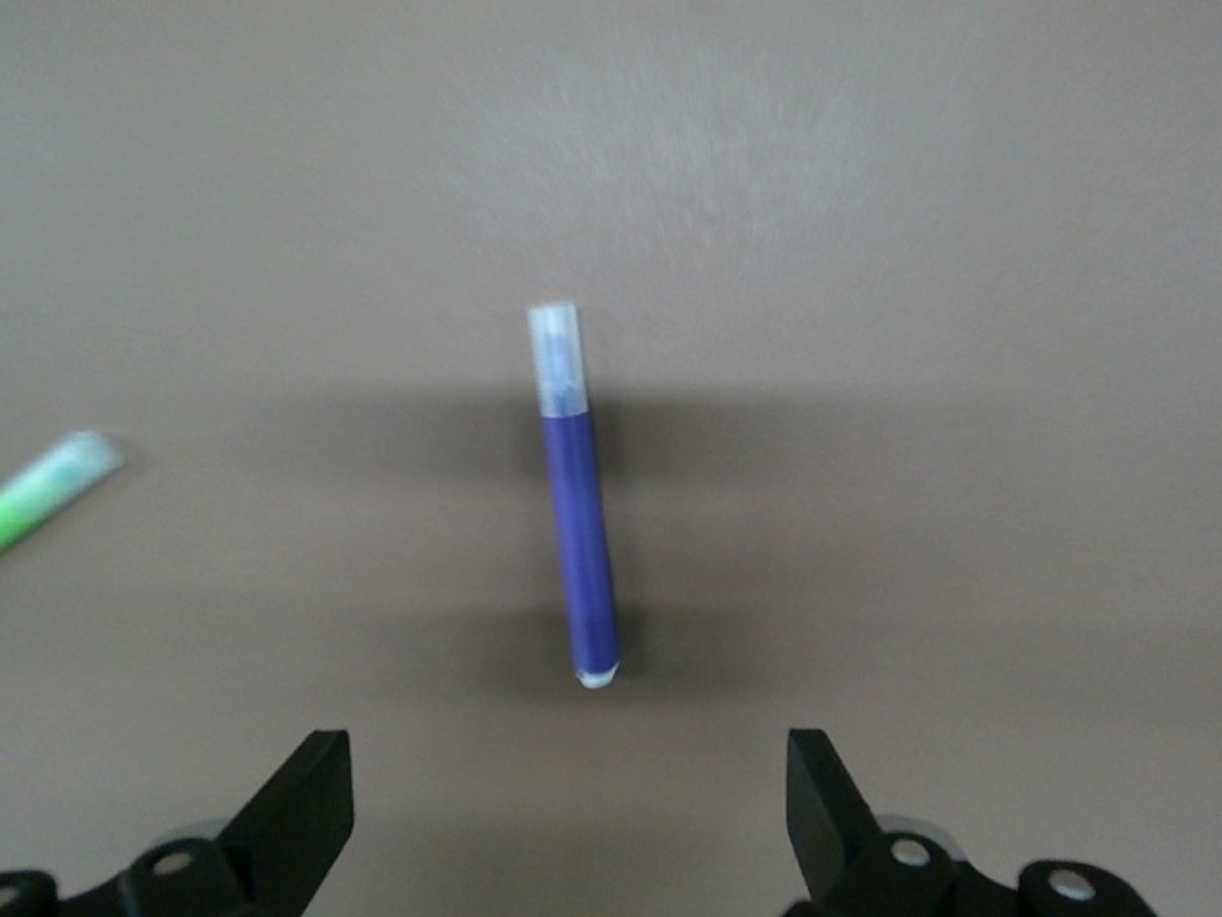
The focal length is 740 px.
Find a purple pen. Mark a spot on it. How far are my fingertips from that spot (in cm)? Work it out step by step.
Where the fingertips would meet: at (570, 746), depth ≈ 16.4 cm
Purple pen: at (577, 501), depth ≈ 24.5 cm
Ahead = object depth - fingertip depth = 24.5 - 16.4 = 8.1 cm
Right of the fingertips ≈ -0.3 cm
Down from the fingertips ≈ -5.1 cm
Distance = √(ahead² + right² + down²) = √(8.1² + (-0.3)² + (-5.1)²) = 9.6 cm
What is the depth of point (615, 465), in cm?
25.2
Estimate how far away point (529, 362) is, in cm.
24.4
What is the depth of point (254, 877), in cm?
11.3
